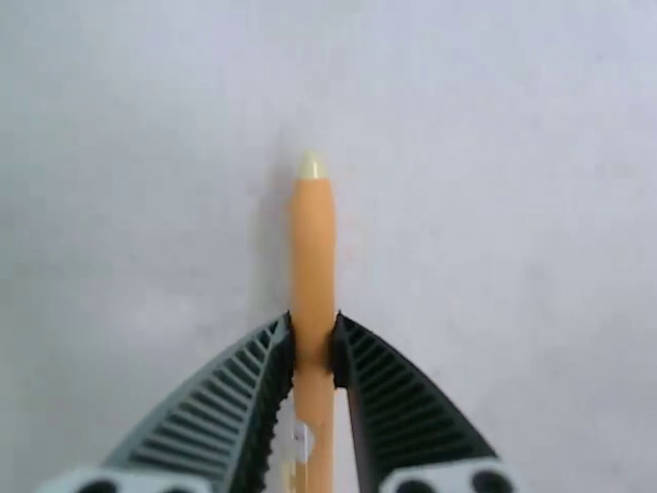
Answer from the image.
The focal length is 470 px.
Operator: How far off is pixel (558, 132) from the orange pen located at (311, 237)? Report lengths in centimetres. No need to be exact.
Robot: 7 cm
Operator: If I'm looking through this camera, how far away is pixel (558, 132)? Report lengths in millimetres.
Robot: Roughly 129 mm from the viewpoint.
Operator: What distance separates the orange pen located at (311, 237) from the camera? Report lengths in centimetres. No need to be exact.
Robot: Depth: 12 cm.
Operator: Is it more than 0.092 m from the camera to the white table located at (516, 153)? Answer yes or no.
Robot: Yes.
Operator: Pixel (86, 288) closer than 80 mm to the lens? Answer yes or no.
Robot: No.
